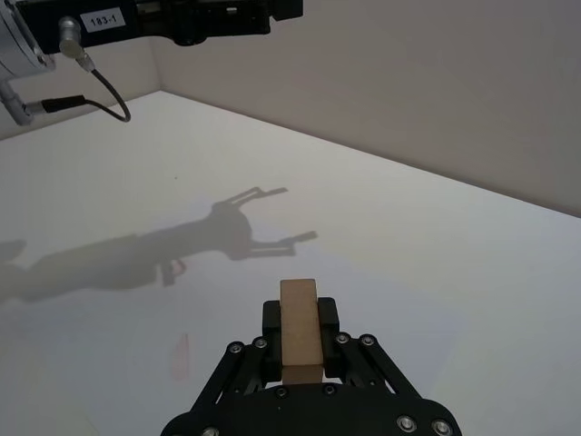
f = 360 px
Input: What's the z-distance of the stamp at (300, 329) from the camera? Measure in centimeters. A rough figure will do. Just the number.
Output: 15
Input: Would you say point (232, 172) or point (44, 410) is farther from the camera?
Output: point (232, 172)
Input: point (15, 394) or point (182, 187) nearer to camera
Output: point (15, 394)
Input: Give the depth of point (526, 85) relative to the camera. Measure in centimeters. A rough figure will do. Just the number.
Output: 32
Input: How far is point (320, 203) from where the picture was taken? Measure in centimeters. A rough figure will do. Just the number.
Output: 39
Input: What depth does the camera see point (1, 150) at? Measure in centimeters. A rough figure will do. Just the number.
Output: 53
